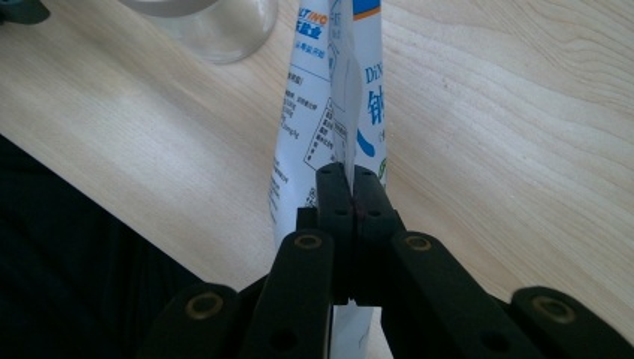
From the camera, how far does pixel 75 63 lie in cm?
23.1

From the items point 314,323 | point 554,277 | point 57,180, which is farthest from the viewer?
point 57,180

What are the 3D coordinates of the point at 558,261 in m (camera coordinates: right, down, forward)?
(0.171, 0.058, 0.228)

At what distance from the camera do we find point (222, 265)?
236 millimetres

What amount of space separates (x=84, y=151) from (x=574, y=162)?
0.348m

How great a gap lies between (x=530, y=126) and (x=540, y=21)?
71mm

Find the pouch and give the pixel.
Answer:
(329, 112)

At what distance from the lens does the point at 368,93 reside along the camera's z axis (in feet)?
0.396

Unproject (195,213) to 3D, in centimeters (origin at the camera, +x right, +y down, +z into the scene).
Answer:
(-8.8, 2.4, 23.4)

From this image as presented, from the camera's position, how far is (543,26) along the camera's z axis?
0.718 feet

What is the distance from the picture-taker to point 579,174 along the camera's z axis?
0.224 meters

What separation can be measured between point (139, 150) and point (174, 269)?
4.76 inches

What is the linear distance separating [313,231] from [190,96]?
18.9 cm

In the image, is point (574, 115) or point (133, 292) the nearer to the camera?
point (574, 115)

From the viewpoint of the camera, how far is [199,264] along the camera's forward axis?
237 millimetres

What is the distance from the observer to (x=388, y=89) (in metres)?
0.225

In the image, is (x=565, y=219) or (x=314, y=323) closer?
(x=314, y=323)

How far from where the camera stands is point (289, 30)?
224 mm
